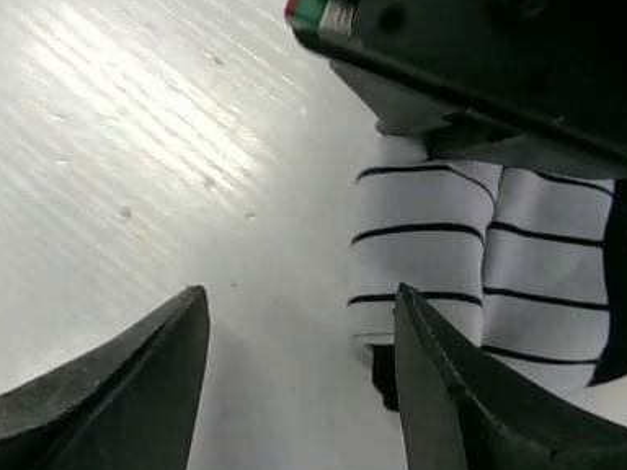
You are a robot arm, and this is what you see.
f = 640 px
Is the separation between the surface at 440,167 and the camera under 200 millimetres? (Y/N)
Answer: Y
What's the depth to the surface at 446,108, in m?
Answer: ~0.10 metres
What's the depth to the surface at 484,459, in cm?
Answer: ~7 centimetres
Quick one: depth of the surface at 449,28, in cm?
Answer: ~8 centimetres
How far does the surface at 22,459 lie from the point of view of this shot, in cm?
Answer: ~6 centimetres
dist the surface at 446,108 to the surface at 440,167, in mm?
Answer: ~62 millimetres
